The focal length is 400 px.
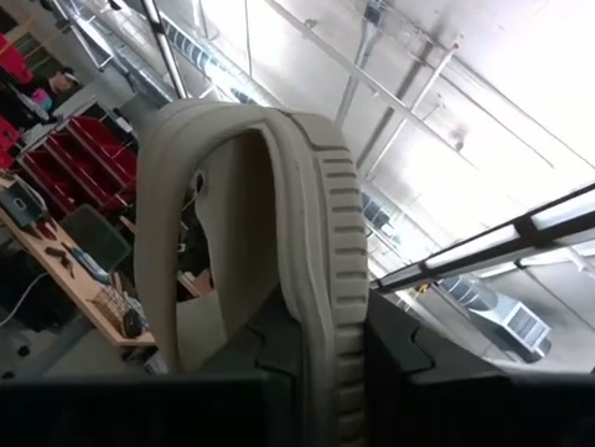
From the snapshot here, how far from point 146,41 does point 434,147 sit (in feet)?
12.396

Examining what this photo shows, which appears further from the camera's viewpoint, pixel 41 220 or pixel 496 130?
pixel 496 130

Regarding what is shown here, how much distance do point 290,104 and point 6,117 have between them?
266.6 cm

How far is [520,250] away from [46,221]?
99.91 inches

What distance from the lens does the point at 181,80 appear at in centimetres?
488.4

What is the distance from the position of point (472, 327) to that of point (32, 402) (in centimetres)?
517.3

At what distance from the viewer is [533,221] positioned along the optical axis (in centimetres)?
178.1

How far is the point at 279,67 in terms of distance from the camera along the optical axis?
406.1 centimetres

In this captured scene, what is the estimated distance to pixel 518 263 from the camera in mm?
3594

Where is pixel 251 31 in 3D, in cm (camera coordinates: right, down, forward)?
(-46.3, -189.6, 396.7)

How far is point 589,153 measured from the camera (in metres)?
2.273

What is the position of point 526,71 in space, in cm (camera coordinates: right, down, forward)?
(124.3, -82.5, 221.5)

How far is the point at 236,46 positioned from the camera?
14.376ft

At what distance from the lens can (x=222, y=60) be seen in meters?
4.487

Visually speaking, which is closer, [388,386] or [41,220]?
[388,386]

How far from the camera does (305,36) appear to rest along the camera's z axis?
339.6 cm

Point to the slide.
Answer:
(257, 248)

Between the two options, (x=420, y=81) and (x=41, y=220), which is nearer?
(x=41, y=220)
